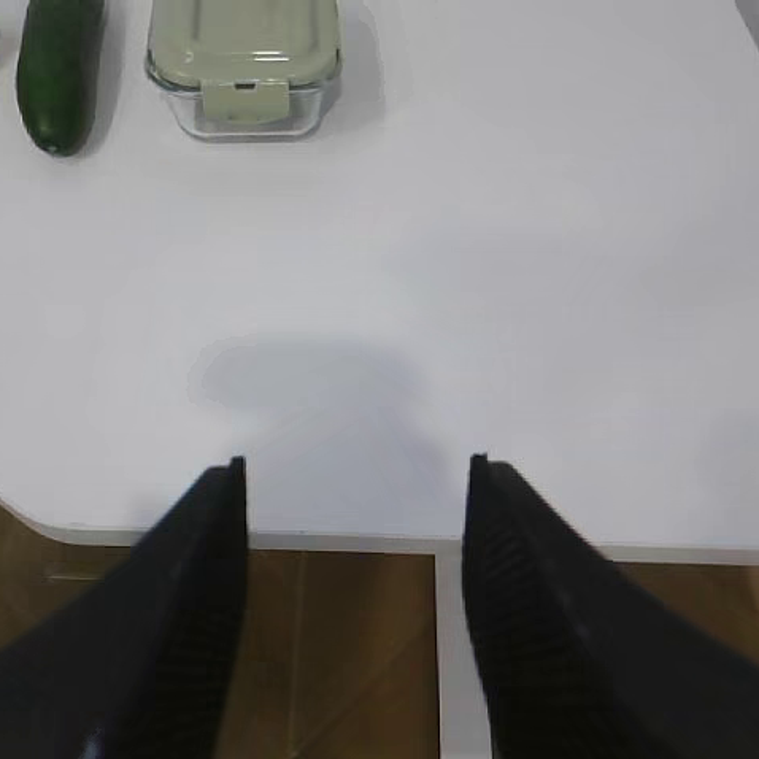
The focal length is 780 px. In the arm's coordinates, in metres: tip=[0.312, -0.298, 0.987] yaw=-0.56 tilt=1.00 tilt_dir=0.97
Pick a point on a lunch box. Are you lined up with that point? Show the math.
Lunch box: pixel (243, 65)
Spot straight below the gripper: (313, 716)
Error right in the image ≈ -0.044 m
Error up in the image ≈ 0.309 m
Image right, in the arm's axes = (cos(yaw), sin(yaw)) = (cos(-0.56), sin(-0.56)) = (0.847, -0.531)
Image up, in the arm's axes = (-sin(yaw), cos(yaw)) = (0.531, 0.847)
Move = error right × image right + error up × image up = -0.044 × (0.847, -0.531) + 0.309 × (0.531, 0.847) = (0.127, 0.285) m
Target = tip + move = (0.312, -0.298) + (0.127, 0.285) = (0.439, -0.013) m
Distance to move = √(0.127² + 0.285²) = 0.312 m
Lined up (within 0.02 m)? 0.312 ≥ 0.02, so no
